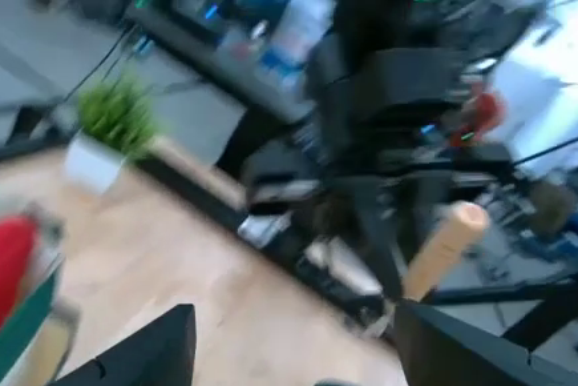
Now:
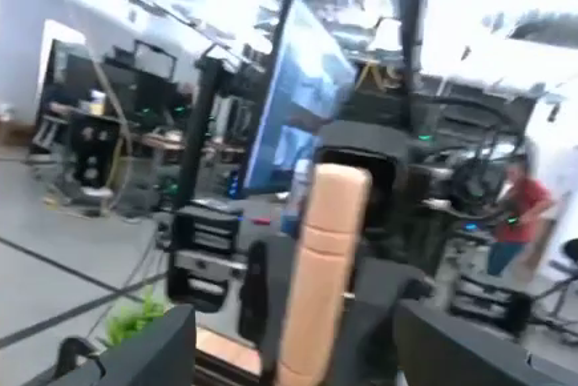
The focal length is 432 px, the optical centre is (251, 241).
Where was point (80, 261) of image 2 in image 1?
[21, 55]
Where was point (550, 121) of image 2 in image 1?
[535, 47]
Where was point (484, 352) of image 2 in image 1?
on the gripper
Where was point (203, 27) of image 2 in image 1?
out of view
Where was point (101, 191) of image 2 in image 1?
out of view
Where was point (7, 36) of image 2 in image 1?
out of view
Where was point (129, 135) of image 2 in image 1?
out of view
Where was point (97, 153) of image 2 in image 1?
out of view
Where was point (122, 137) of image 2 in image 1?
out of view
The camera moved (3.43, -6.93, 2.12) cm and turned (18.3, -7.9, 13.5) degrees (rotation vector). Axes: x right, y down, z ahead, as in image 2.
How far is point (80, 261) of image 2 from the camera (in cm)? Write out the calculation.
Match in image 1: (21, 55)
Lens distortion: small
Corrected for the turn = (21, 55) rotated by (-18.3, 7.9, -13.5) degrees = (87, 253)
Shift in y = 253 − 261 = -8 px, too small to triangulate
Depth ≈ 319.4 cm
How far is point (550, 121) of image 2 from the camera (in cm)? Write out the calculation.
Match in image 1: (535, 47)
Lens distortion: small
Corrected for the turn = (535, 47) rotated by (-18.3, 7.9, -13.5) degrees = (551, 121)
Shift in x = 551 − 550 = 1 px, too small to triangulate
Depth ≈ 432.0 cm
